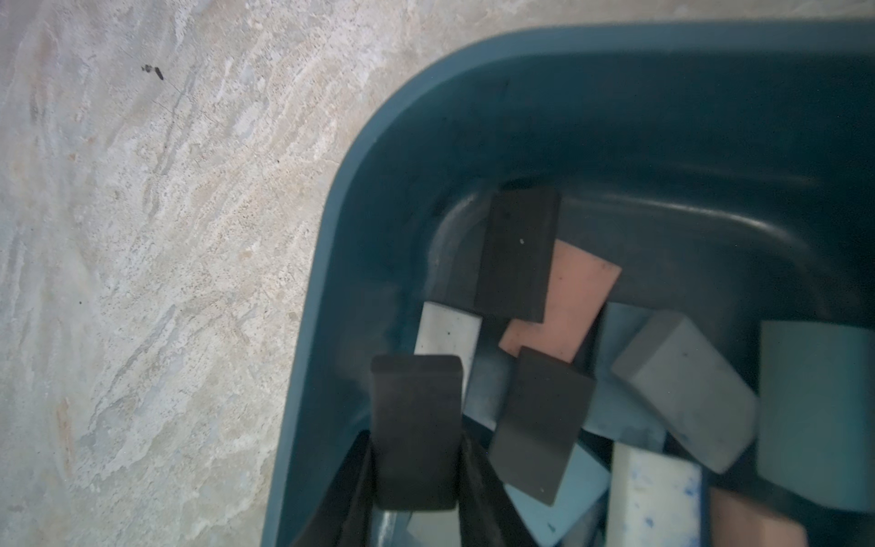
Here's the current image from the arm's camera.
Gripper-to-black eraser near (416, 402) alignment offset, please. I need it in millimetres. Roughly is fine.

1 mm to the left and 23 mm up

